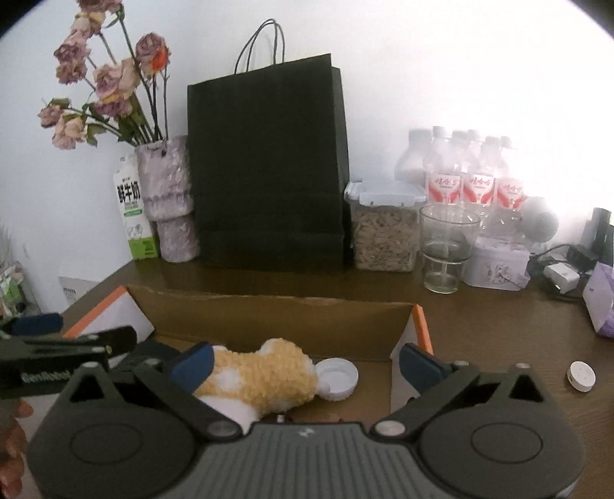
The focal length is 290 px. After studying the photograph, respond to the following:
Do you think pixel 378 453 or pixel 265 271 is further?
pixel 265 271

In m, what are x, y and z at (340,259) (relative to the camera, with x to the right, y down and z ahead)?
(0.050, -0.026, 0.433)

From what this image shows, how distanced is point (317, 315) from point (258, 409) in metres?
0.103

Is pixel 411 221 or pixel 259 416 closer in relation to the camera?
pixel 259 416

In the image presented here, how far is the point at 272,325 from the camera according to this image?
0.903ft

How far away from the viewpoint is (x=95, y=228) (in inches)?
27.83

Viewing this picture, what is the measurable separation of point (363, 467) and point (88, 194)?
954mm

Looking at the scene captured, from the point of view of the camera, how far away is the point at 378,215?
1.290 feet

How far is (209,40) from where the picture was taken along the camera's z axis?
392mm

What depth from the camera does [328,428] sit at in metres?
0.057

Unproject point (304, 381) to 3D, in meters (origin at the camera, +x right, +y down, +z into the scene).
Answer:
(-0.003, 0.080, 0.208)

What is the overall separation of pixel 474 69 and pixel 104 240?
102.4 centimetres

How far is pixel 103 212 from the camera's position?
0.665 meters

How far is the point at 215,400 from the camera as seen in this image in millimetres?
178

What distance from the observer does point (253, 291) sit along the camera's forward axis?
418 mm

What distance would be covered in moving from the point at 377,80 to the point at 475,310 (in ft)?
1.287

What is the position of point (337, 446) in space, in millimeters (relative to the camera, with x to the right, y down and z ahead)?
(6, 35, 51)

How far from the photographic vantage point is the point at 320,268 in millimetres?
448

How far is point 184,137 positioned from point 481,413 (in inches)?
21.07

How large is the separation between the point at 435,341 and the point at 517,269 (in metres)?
0.195

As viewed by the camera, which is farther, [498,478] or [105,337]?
[105,337]

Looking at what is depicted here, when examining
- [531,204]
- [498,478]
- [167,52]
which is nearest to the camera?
[498,478]

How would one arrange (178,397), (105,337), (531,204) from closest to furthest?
(178,397) < (105,337) < (531,204)
